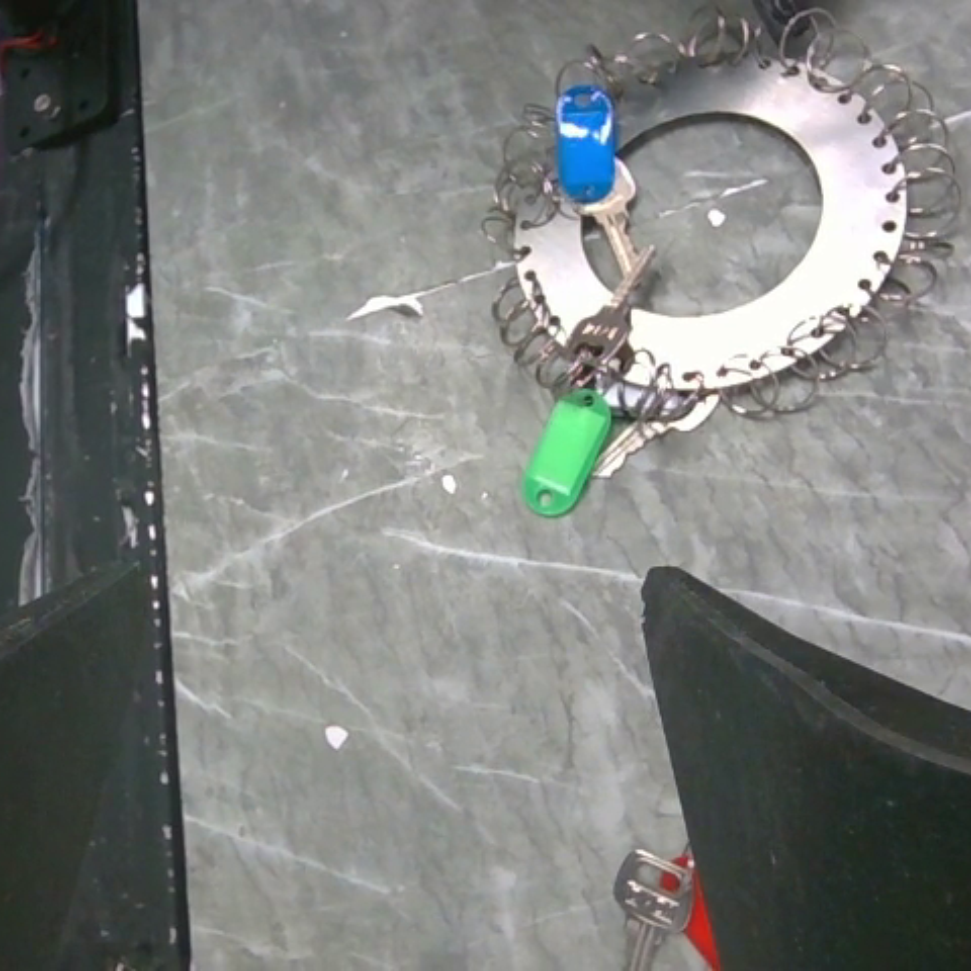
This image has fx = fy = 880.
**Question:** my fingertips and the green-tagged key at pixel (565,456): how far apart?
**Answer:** It measures 18.6 cm.

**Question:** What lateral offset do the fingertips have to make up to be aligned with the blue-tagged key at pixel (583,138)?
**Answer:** I'd say 6.6 cm to the right.

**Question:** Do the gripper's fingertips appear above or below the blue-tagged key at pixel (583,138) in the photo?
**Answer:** In the photo, the gripper's fingertips are below the blue-tagged key at pixel (583,138).

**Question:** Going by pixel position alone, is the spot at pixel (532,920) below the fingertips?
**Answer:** Yes.

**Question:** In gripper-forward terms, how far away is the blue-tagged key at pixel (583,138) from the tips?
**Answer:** 22.8 cm ahead.

